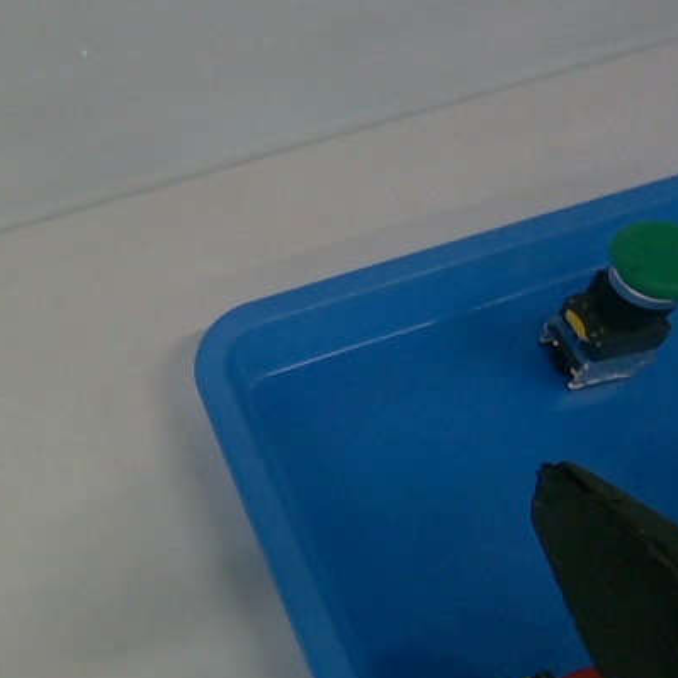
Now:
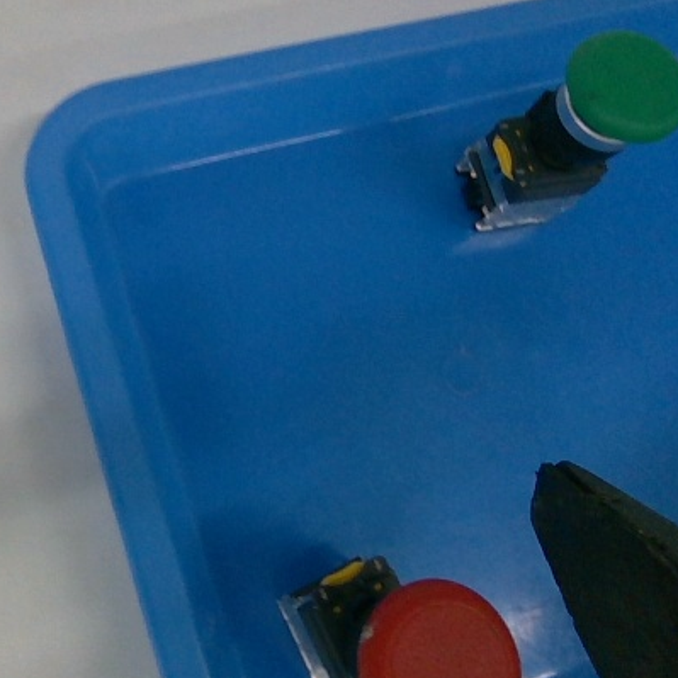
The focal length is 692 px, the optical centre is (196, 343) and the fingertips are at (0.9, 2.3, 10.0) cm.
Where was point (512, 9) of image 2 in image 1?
[557, 215]
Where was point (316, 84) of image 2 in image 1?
[410, 287]
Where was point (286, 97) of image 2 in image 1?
[388, 300]
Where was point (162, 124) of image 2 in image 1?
[294, 330]
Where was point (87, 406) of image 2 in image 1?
[262, 546]
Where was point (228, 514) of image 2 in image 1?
[395, 654]
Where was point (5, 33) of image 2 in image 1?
[160, 279]
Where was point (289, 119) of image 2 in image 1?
[393, 317]
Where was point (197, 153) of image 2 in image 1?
[323, 350]
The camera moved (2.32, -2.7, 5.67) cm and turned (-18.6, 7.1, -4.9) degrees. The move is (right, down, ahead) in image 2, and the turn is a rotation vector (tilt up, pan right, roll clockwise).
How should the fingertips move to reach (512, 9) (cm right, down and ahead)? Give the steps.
In image 1: (557, 215)
Lens distortion: small
Corrected for the turn = (557, 215) rotated by (18.6, -7.1, 4.9) degrees = (506, 6)
Disparity in x = 506 - 512 = -6 px, too small to triangulate
Estimated depth: about 27.6 cm
Right of the camera: about 12.8 cm
Down from the camera: about -13.5 cm
From the fingertips = (right, down, depth) - fingertips = (12.8, -13.5, 27.6) - (0.9, 2.3, 10.0) = (11.9, -15.8, 17.6) cm
If I closed now, would that point be between the fingertips? no
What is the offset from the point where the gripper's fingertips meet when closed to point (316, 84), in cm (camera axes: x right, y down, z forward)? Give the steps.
In image 1: (410, 287)
Lens distortion: small
Corrected for the turn = (410, 287) rotated by (18.6, -7.1, 4.9) degrees = (345, 68)
Disparity in x = 345 - 316 = 29 px
Pixels from centre = 345 - 196 = 149 px
Depth = (focal length * move right - pixels from centre * move ahead) / disparity = (692 * 2.32 - 149 * 5.67) / 29 = (1605.44 - 844.83) / 29 = 760.61 / 29 = 26.2 cm
Right of the camera = (x - centre x) * depth / focal length = (316 - 196) * 26.2 / 692 = 4.5 cm
Down from the camera = (y - centre y) * depth / focal length = (84 - 343) * 26.2 / 692 = -9.8 cm
From the fingertips = (right, down, depth) - fingertips = (4.5, -9.8, 26.2) - (0.9, 2.3, 10.0) = (3.6, -12.1, 16.2) cm
If I closed now, would that point be between the fingertips? no
